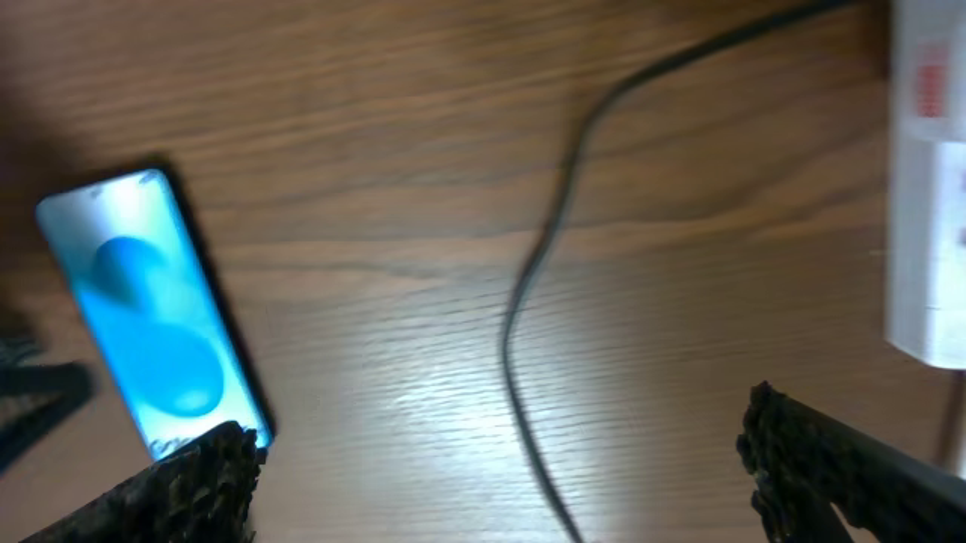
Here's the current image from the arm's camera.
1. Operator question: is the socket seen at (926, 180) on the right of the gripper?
yes
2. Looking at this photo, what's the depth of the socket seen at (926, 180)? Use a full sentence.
Along the camera's viewing axis, the socket seen at (926, 180) is 19.2 centimeters out.
